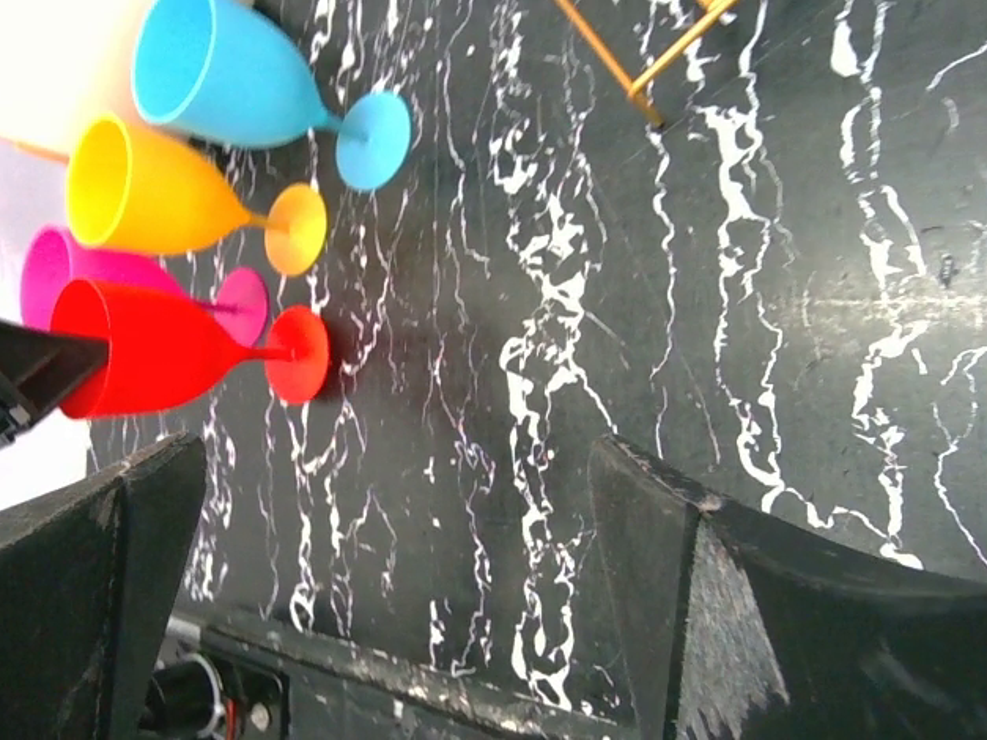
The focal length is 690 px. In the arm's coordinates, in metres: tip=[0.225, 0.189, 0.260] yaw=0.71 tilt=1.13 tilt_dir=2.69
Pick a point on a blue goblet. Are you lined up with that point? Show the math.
Blue goblet: at (221, 74)
Going straight down, the gripper lands at: (737, 441)
Offset right in the picture ≈ -0.204 m
Offset up in the picture ≈ 0.198 m
Picture right, in the arm's axes = (cos(yaw), sin(yaw)) = (cos(0.71), sin(0.71)) = (0.758, 0.652)
Picture up, in the arm's axes = (-sin(yaw), cos(yaw)) = (-0.652, 0.758)
Move = offset right × picture right + offset up × picture up = -0.204 × (0.758, 0.652) + 0.198 × (-0.652, 0.758) = (-0.284, 0.017) m
Target = tip + move = (0.225, 0.189) + (-0.284, 0.017) = (-0.059, 0.206) m
Length of the move = √((-0.284)² + 0.017²) = 0.285 m
Lined up (within 0.02 m)? 0.285 ≥ 0.02, so no
